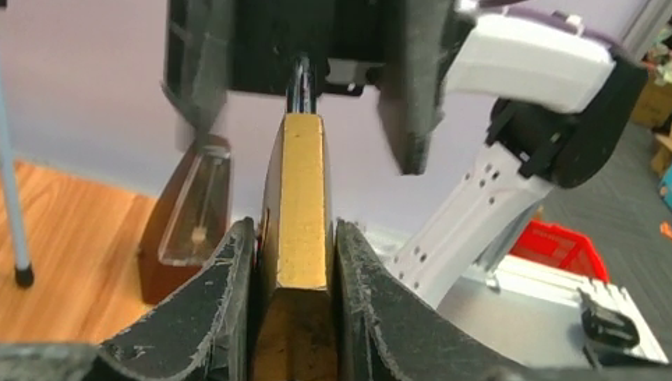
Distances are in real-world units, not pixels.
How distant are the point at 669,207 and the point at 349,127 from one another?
11.353 ft

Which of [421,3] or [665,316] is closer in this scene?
[421,3]

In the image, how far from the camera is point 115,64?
790mm

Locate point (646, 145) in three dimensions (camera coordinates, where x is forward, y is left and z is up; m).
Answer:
(4.520, -2.268, 0.332)

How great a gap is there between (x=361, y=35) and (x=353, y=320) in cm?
16.5

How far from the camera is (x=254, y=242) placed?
0.124m

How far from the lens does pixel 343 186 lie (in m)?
0.929

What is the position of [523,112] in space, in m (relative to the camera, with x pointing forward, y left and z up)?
(0.529, -0.162, 0.068)

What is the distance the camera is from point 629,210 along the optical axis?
3.497 meters

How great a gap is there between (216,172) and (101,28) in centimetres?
28.4

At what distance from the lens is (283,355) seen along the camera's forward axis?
109mm

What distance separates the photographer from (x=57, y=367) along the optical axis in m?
0.034

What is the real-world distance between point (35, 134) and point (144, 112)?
168 mm

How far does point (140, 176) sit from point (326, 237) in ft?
2.707

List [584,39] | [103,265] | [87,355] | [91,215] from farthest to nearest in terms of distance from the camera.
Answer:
[91,215]
[103,265]
[584,39]
[87,355]

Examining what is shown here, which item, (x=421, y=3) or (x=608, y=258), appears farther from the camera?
(x=608, y=258)

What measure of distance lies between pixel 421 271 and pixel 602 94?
0.759 ft

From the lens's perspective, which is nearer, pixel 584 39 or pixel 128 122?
pixel 584 39

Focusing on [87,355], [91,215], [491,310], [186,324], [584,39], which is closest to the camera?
[87,355]

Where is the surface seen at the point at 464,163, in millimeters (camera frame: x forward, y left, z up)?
(908, -190, 40)

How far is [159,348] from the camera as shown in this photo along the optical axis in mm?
73

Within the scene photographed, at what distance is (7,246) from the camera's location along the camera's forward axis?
2.237 feet

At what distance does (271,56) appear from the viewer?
0.223 meters
